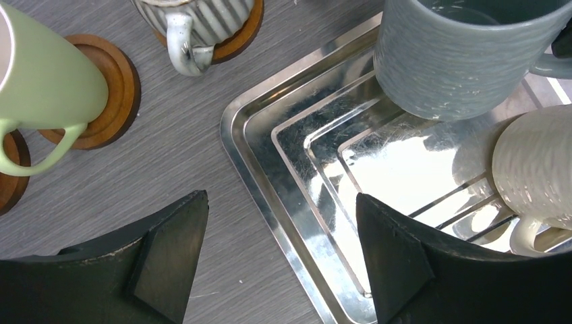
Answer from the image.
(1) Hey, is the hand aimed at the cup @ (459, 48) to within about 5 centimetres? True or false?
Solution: false
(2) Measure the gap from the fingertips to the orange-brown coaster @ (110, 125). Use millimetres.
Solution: 208 millimetres
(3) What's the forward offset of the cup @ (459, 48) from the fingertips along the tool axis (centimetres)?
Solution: 5.6 centimetres
